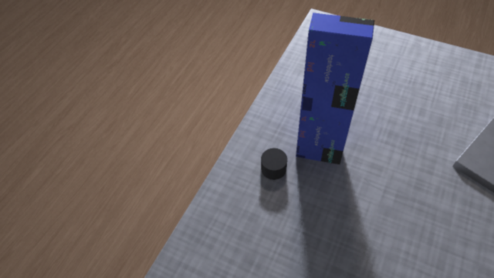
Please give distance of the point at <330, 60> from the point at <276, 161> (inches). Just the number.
5.5
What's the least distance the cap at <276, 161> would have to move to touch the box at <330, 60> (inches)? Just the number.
0.6
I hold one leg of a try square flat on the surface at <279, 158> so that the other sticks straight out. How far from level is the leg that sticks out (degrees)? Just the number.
90
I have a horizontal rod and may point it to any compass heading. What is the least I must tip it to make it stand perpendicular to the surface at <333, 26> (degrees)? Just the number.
90
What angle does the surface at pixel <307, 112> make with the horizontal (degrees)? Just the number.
90
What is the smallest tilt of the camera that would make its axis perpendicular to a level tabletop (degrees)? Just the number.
36
